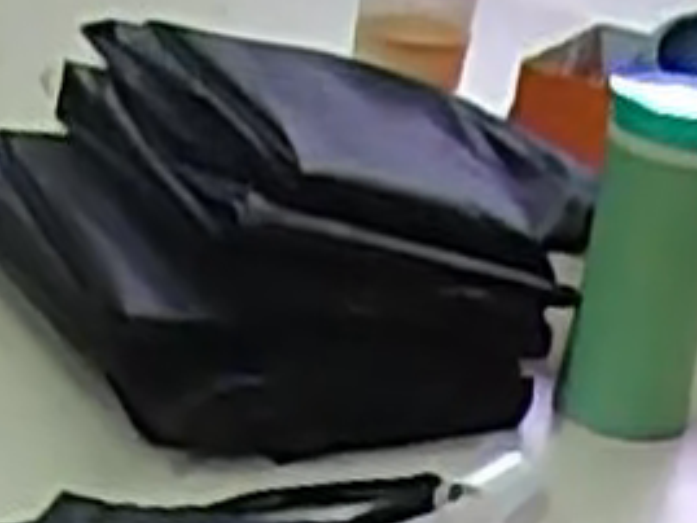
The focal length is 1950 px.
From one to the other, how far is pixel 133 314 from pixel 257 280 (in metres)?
0.064

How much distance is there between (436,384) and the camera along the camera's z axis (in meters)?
1.016

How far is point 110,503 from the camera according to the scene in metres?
0.895

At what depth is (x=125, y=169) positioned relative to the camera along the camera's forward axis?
1051mm

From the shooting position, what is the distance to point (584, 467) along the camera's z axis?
102.2cm

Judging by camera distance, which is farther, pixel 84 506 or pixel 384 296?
pixel 384 296

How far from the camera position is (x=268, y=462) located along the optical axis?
0.959 m

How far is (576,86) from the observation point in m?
1.296

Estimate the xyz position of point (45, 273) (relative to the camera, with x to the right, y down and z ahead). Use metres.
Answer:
(-0.158, 0.006, 1.018)

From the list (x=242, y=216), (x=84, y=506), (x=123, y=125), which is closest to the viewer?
(x=84, y=506)

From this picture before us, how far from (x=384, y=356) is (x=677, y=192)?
0.243m

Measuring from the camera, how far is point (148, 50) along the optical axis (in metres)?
1.152

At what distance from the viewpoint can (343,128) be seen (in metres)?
1.074

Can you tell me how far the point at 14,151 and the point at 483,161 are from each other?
10.67 inches

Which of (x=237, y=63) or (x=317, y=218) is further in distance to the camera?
(x=237, y=63)

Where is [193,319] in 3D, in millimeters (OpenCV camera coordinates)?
(-75, 28, 949)

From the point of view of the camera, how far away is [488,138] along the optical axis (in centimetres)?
114.6

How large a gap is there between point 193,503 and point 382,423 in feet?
0.410

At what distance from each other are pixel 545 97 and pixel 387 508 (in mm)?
423

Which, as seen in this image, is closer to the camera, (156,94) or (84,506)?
(84,506)

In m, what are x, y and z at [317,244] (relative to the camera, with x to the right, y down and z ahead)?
(-0.016, -0.009, 0.985)

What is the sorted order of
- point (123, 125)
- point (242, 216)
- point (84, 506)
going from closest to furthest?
point (84, 506) < point (242, 216) < point (123, 125)

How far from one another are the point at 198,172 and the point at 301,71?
0.180m
